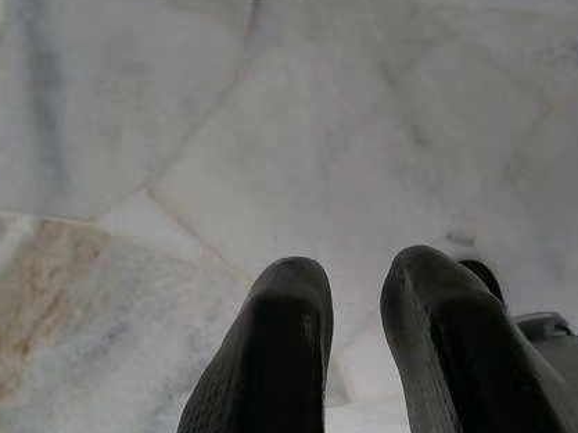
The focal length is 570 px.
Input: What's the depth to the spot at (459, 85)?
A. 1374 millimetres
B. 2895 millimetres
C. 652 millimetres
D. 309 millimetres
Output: C
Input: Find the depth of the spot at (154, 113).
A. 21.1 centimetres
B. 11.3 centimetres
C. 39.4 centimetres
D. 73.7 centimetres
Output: D
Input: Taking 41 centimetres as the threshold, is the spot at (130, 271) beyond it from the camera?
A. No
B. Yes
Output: B
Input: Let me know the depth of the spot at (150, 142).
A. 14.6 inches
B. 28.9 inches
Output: B
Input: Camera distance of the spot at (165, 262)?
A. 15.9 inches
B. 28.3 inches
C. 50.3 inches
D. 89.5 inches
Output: B
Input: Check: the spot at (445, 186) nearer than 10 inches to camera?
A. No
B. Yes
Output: A
